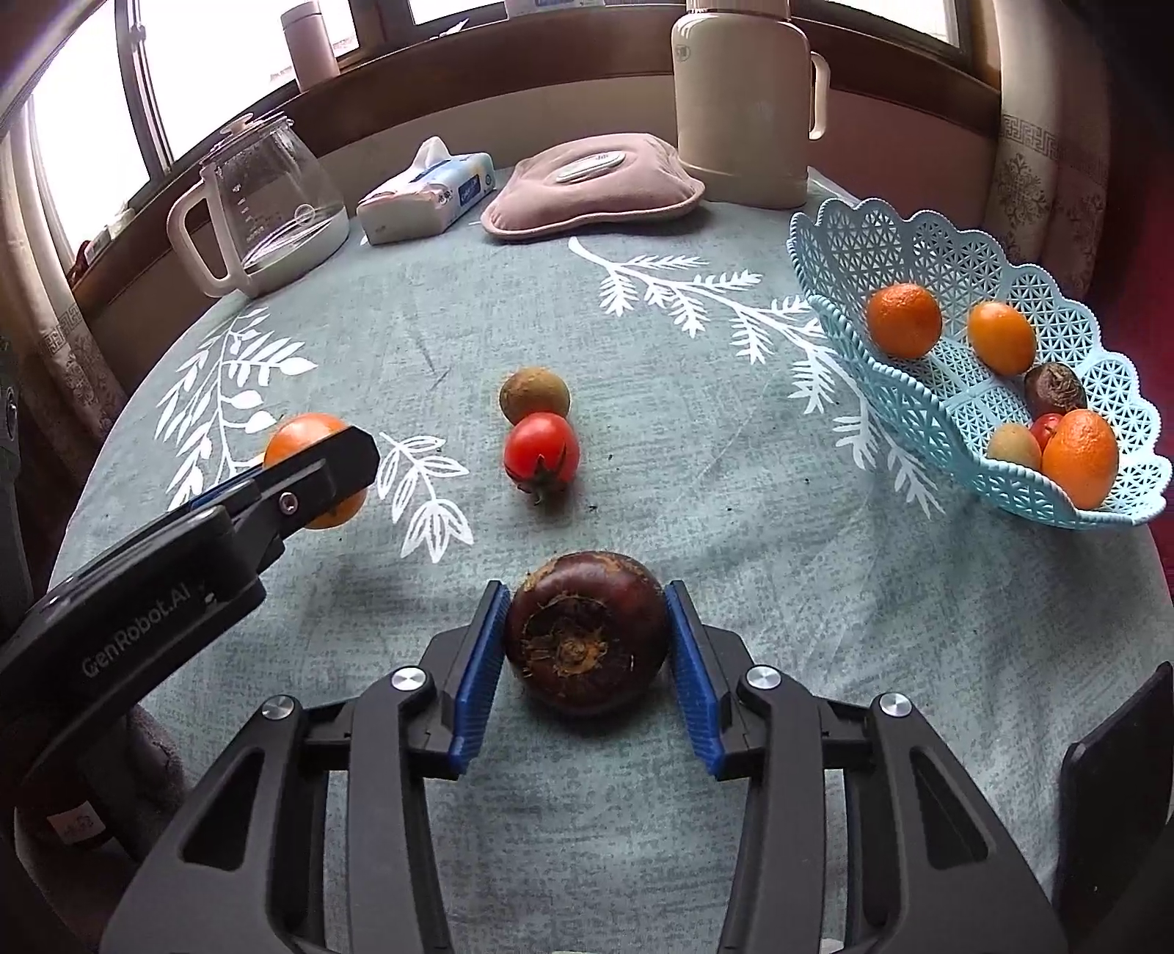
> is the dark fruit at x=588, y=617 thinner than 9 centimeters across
Yep.
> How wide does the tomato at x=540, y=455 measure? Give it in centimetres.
About 2.6 centimeters.
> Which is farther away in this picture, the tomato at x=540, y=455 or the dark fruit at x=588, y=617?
The tomato.
